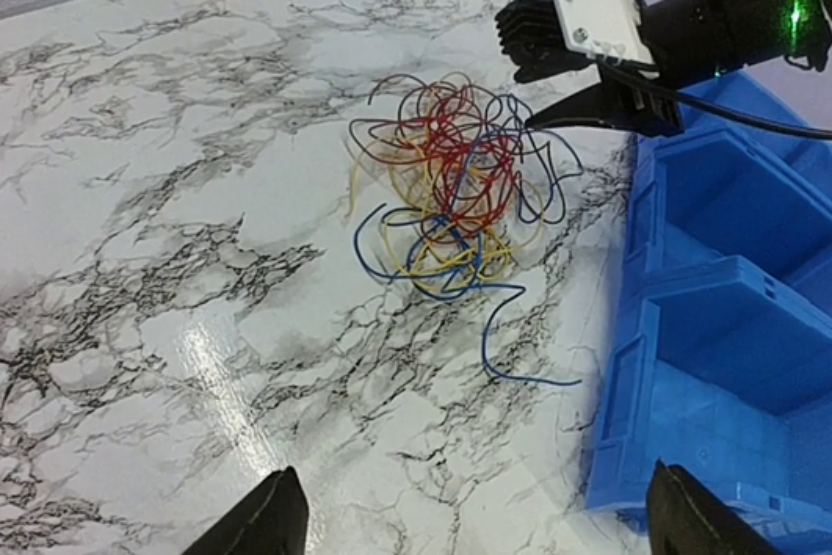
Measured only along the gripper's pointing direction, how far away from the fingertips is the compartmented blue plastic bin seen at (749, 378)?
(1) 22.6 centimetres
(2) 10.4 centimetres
(1) 22.6 centimetres
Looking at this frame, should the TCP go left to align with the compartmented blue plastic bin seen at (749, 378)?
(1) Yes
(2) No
(2) No
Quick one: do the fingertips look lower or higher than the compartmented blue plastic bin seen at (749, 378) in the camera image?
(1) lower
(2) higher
(1) lower
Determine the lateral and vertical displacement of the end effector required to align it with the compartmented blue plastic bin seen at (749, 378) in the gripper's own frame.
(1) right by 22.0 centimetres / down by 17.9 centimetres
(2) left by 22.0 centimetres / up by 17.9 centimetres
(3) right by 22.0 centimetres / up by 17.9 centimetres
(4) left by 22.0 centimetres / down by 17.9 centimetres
(1) right by 22.0 centimetres / down by 17.9 centimetres
